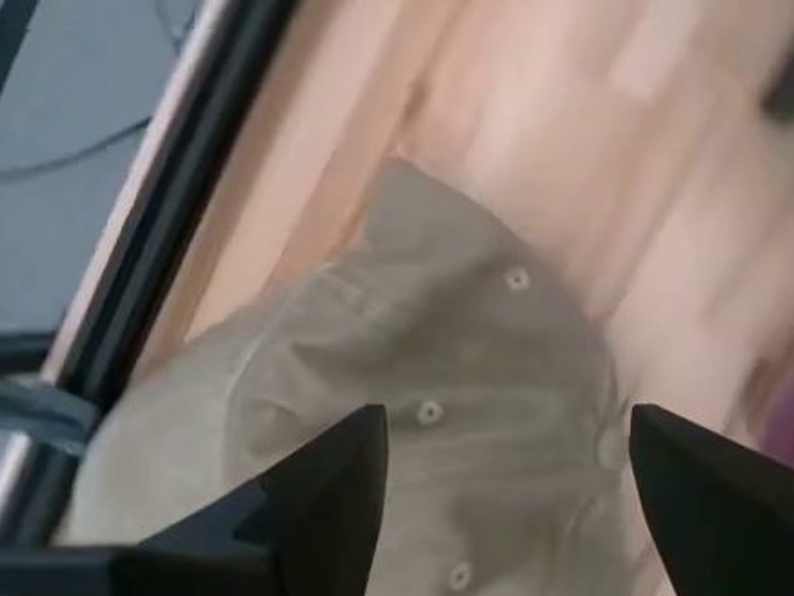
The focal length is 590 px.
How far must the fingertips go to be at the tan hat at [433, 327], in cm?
~11 cm
